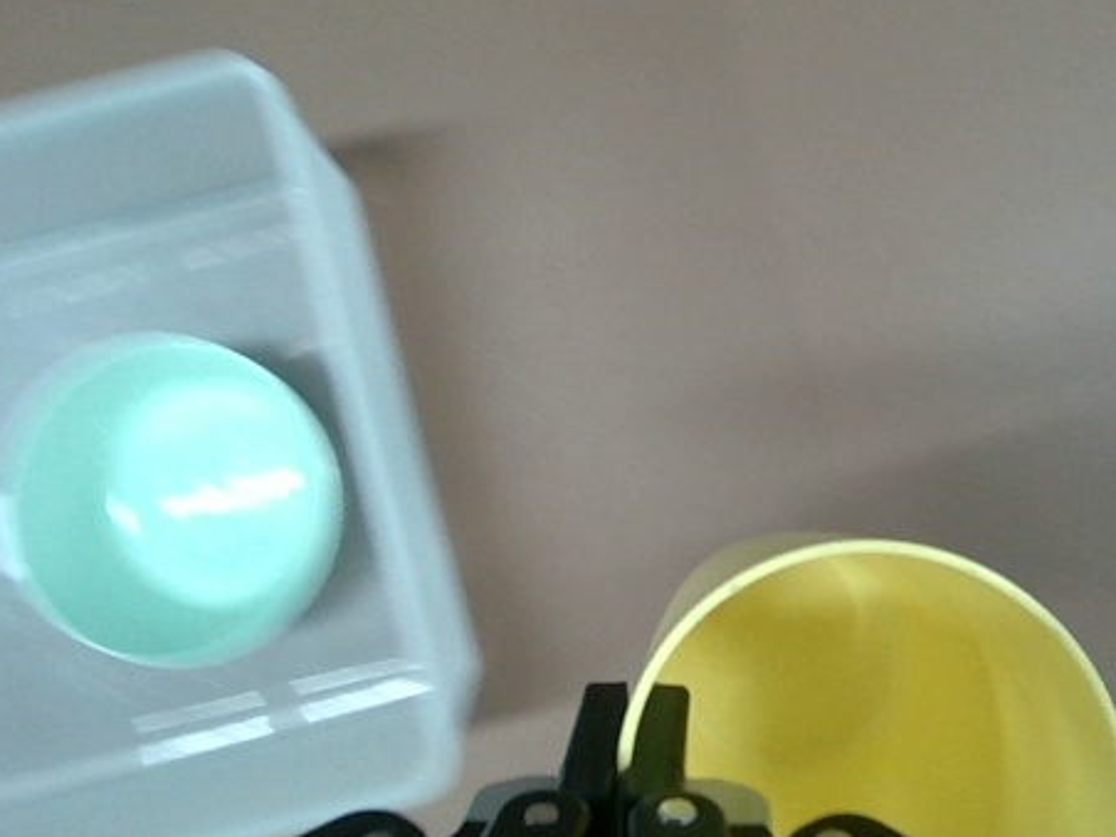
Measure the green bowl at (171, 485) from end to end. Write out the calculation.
Physical size ~ 12.8 cm
Edge pixels: (136, 337), (211, 662)
Apparent size = sqrt((211 - 136)**2 + (662 - 337)**2) = 334 px
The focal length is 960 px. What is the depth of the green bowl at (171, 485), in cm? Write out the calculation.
Distance from the camera = focal length * physical size / apparent size = 960 * 12.8 / 334 = 36.8 cm
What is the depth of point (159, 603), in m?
0.38
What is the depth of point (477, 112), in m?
0.40
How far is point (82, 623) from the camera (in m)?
0.35
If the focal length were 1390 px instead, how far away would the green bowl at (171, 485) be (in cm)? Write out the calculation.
Distance from the camera = focal length * physical size / apparent size = 1390 * 12.8 / 334 = 53.3 cm
